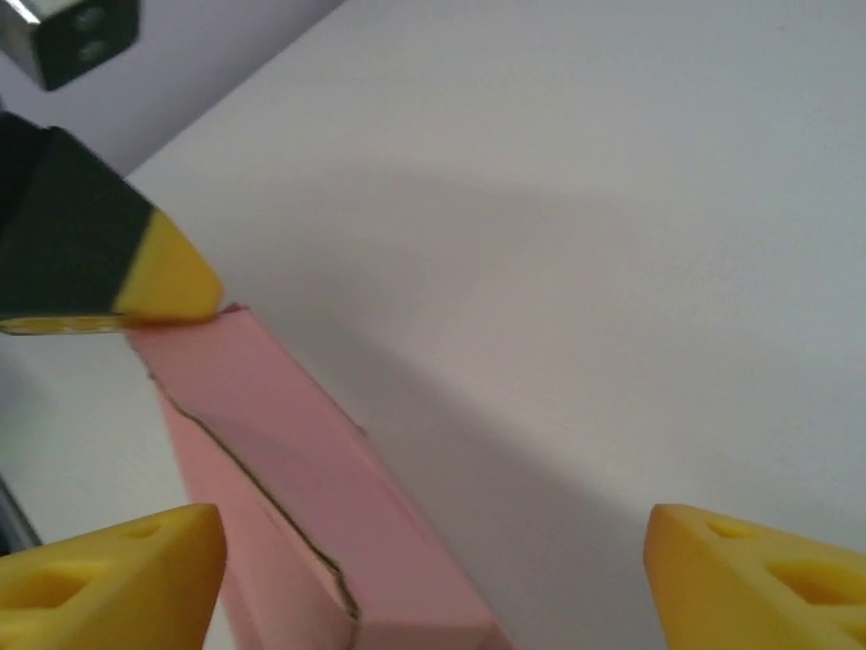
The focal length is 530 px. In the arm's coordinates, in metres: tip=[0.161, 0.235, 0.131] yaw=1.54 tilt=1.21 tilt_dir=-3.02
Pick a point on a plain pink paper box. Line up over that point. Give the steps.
Plain pink paper box: at (245, 436)
Spot straight below the gripper: (565, 645)
Offset right in the picture: about -0.059 m
Offset up in the picture: about 0.035 m
Picture right, in the arm's axes = (cos(yaw), sin(yaw)) = (cos(1.54), sin(1.54)) = (0.031, 1.000)
Picture up, in the arm's axes = (-sin(yaw), cos(yaw)) = (-1.000, 0.031)
Move = offset right * picture right + offset up * picture up = -0.059 * (0.031, 1.000) + 0.035 * (-1.000, 0.031) = (-0.037, -0.058) m
Goal = tip + move = (0.161, 0.235) + (-0.037, -0.058) = (0.124, 0.177) m
Length of the move = sqrt((-0.037)^2 + (-0.058)^2) = 0.069 m
Lined up already (within 0.02 m)? 0.069 >= 0.02, so no
